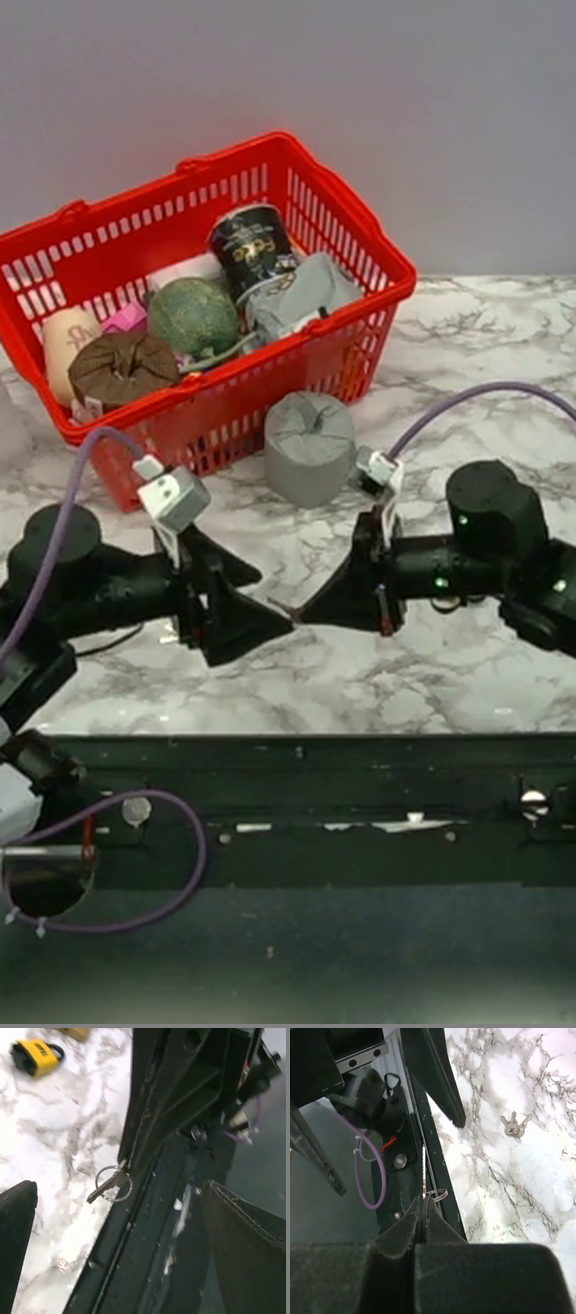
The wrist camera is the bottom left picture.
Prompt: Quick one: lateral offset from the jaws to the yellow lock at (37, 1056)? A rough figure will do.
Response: 112 mm to the left

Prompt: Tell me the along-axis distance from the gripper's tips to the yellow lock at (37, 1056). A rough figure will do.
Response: 256 mm

